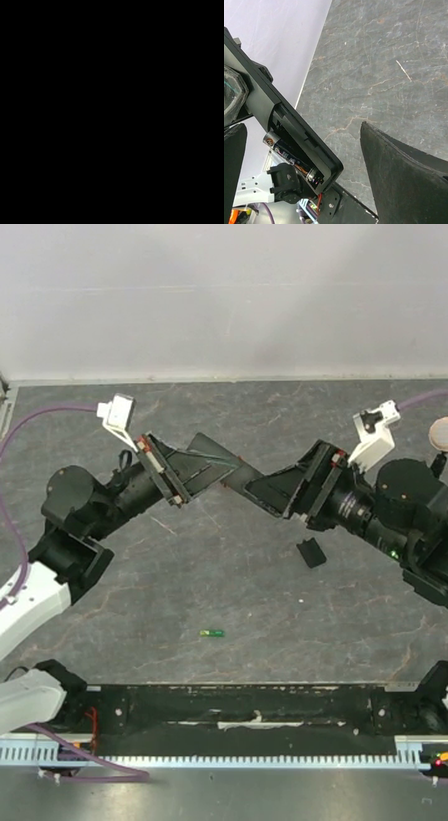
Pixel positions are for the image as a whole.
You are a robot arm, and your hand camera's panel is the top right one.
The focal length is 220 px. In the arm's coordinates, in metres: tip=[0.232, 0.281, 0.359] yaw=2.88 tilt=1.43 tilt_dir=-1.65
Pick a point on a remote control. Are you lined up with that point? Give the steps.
Remote control: at (293, 120)
Going straight down, the gripper lands at: (302, 127)
Error right in the image: about 0.008 m (as if seen from straight overhead; perspective puts the point's pixel left of the landing spot)
Error up in the image: about 0.000 m
Image right, in the arm's axes = (cos(yaw), sin(yaw)) = (cos(2.88), sin(2.88)) = (-0.966, 0.259)
Image up, in the arm's axes = (-sin(yaw), cos(yaw)) = (-0.259, -0.966)
Move = error right * image right + error up * image up = 0.008 * (-0.966, 0.259) + 0.000 * (-0.259, -0.966) = (-0.008, 0.002) m
Goal = tip + move = (0.232, 0.281) + (-0.008, 0.002) = (0.224, 0.283) m
Distance to move = sqrt((-0.008)^2 + 0.002^2) = 0.008 m
Lined up (within 0.02 m)? 0.008 < 0.02, so yes
